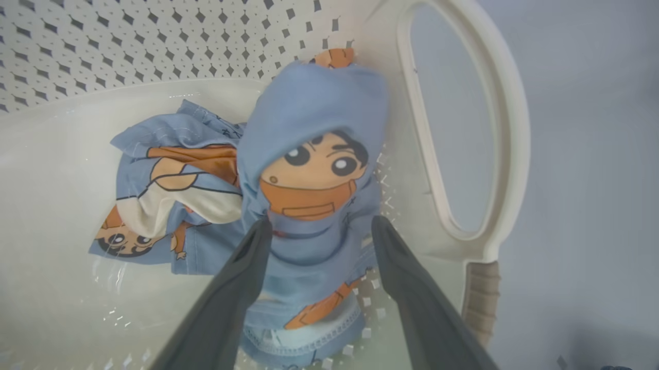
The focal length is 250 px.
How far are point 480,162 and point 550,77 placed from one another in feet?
0.657

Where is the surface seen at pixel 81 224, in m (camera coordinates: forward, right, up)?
(0.192, -0.199, -0.038)

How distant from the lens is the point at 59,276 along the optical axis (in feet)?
0.604

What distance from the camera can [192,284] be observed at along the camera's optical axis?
20.9 centimetres

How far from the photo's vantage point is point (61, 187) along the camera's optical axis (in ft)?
0.614

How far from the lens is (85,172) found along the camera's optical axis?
0.633 feet

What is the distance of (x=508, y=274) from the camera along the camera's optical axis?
0.300 m

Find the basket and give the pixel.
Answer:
(510, 128)

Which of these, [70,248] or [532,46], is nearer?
[70,248]

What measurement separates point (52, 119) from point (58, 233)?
3.54 inches

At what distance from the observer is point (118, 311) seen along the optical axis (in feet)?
0.641

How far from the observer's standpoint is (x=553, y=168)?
343mm

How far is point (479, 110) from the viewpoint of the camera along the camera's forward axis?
30.9 centimetres

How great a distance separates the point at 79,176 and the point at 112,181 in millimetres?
24

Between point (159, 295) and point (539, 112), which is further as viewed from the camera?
point (539, 112)

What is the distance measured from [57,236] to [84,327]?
0.246 feet

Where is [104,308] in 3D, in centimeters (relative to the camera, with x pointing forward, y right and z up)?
(19.3, -18.2, -10.6)

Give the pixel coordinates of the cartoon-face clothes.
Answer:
(309, 113)
